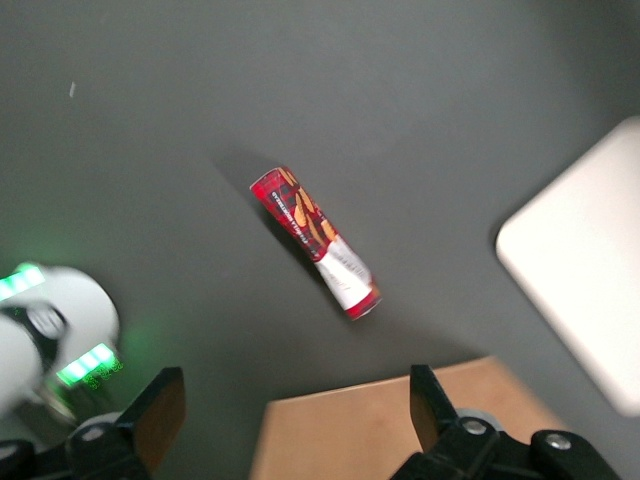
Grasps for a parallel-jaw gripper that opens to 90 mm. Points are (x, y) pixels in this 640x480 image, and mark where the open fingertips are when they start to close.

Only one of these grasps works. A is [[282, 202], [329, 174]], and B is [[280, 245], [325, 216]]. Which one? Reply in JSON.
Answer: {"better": "B", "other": "finger_hits_object"}

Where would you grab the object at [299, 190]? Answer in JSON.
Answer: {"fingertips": [[309, 277], [354, 250]]}

